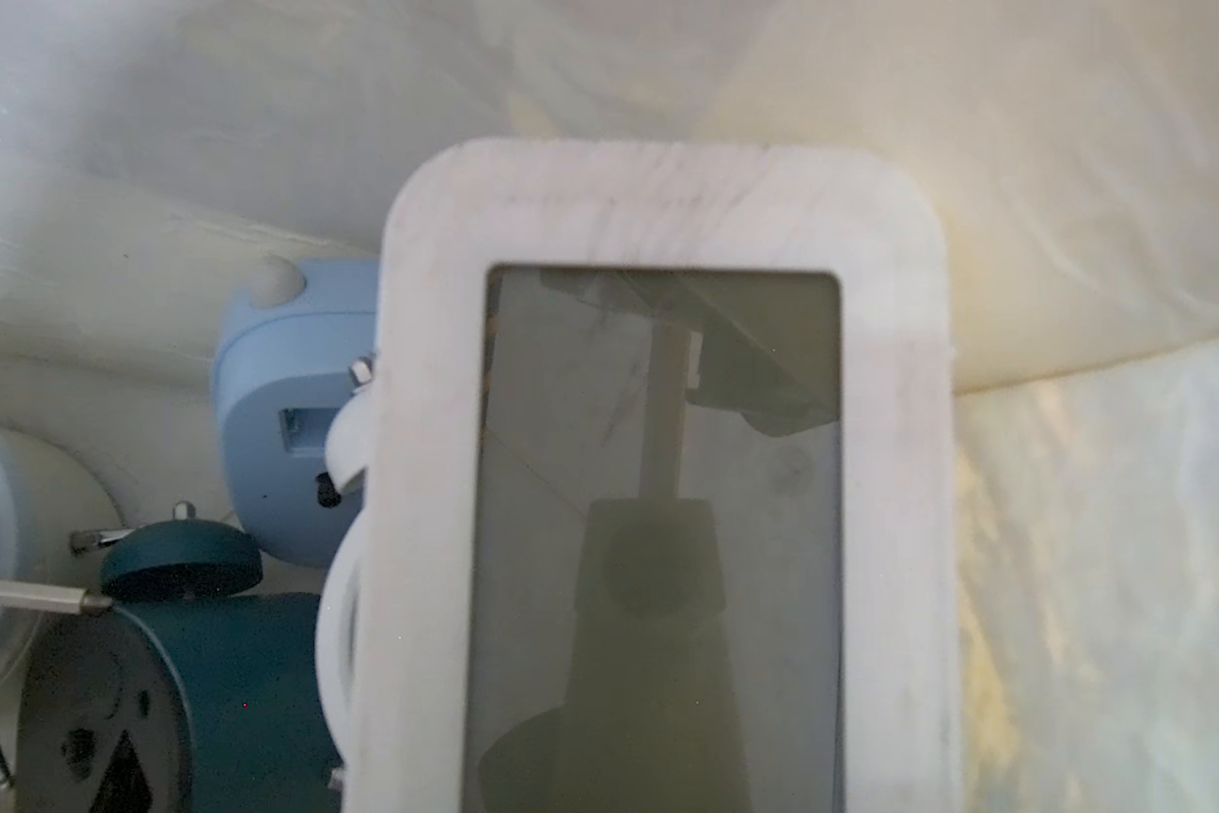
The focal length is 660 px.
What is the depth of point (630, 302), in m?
0.08
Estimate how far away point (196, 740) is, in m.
0.14
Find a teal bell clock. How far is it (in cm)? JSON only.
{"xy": [170, 764], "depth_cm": 13.4}
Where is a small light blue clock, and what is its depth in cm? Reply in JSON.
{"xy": [287, 407], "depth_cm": 15.9}
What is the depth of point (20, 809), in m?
0.15
